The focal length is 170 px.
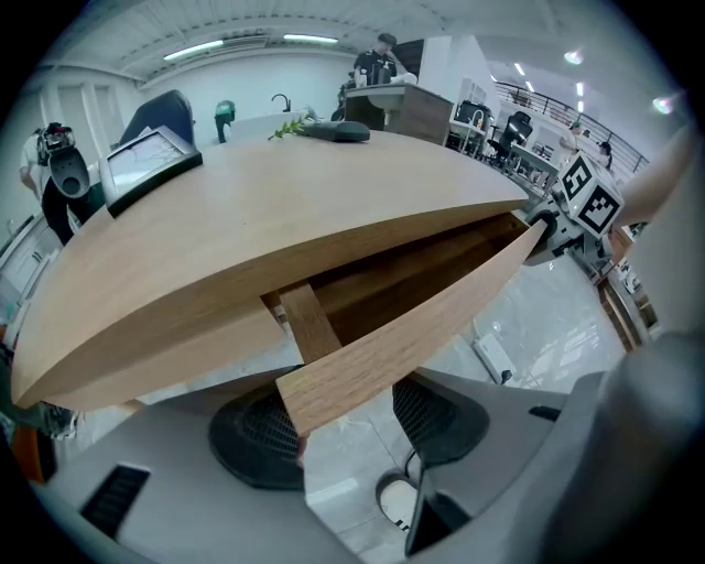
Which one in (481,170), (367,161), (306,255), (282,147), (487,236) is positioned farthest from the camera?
(487,236)

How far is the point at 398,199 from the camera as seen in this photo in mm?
65

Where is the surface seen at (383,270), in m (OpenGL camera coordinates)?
(0.035, 0.015, -0.172)

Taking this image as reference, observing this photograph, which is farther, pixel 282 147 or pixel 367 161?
pixel 282 147

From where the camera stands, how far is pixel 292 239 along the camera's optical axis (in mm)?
44

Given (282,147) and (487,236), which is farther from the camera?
(487,236)

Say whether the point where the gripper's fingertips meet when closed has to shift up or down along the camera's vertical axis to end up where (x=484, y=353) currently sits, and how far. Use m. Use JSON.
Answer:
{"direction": "down", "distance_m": 0.169}

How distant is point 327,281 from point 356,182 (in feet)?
0.291

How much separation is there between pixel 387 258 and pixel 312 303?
0.418ft

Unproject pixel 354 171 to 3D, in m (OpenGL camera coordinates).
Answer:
(0.002, 0.067, -0.087)

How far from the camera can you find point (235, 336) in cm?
10.8

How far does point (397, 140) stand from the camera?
251mm

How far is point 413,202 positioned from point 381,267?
110 millimetres

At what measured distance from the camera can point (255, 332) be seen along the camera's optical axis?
0.386 feet

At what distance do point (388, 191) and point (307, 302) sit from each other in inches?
2.52

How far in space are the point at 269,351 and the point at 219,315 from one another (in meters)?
0.414

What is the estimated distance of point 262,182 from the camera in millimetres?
72

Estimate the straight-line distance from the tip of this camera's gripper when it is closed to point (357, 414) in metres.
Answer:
0.359

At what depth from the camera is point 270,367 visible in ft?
1.320

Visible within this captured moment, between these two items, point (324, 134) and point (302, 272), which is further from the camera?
point (324, 134)

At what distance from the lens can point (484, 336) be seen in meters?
0.488

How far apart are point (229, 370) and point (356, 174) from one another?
1.805 feet

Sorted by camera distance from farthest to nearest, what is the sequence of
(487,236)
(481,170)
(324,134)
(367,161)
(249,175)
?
(487,236), (481,170), (324,134), (367,161), (249,175)

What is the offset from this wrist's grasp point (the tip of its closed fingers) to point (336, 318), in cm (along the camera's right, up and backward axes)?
(-1.9, 2.7, -1.4)

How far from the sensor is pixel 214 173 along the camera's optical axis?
9.2cm

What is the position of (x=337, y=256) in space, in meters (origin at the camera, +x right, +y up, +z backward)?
(-0.004, 0.009, -0.055)

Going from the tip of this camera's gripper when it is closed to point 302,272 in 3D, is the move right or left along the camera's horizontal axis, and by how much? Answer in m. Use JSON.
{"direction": "left", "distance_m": 0.023}
